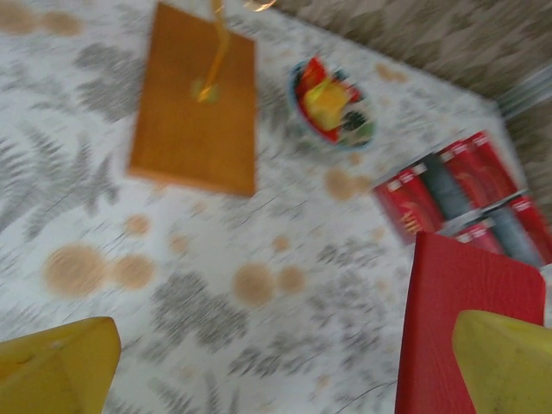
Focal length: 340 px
Query: How far does the camera sit from the spot at (229,140)? Answer in millimetres.
Result: about 343 millimeters
Query: I want to know how far the spot at (191,53) is from the camera. Answer in millimetres.
Result: about 360 millimeters
Query: What depth does the camera see the spot at (295,318) at? Answer in millimetres.
Result: about 325 millimeters
Query: For this image, determine the depth of the spot at (56,53). Answer in millimetres.
Result: about 307 millimeters
